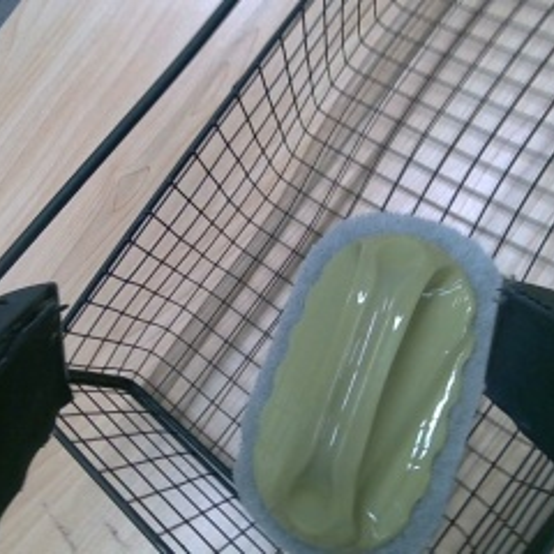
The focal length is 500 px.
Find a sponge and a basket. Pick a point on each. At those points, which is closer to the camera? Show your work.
Sponge: pixel (363, 407), depth ≈ 16.0 cm
Basket: pixel (502, 118), depth ≈ 21.8 cm
Comparison: 16.0 < 21.8
Answer: sponge
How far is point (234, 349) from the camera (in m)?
0.231
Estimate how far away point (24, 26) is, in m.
0.350
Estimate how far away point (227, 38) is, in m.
0.284
